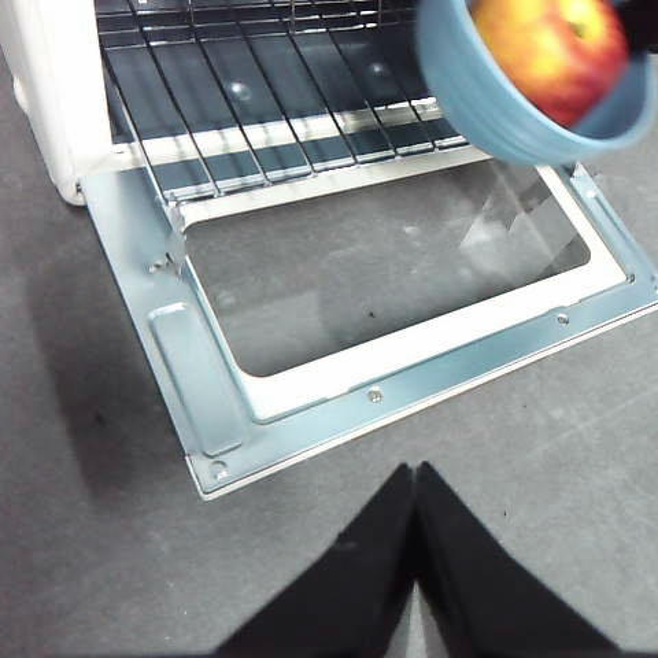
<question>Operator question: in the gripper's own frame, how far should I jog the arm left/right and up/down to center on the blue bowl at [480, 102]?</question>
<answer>2.6 cm to the right, 6.9 cm up</answer>
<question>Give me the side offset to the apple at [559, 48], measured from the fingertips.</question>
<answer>6.2 cm to the right</answer>
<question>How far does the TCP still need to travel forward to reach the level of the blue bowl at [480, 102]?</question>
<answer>About 18.1 cm</answer>
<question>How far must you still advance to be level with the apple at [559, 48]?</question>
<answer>About 19.5 cm</answer>
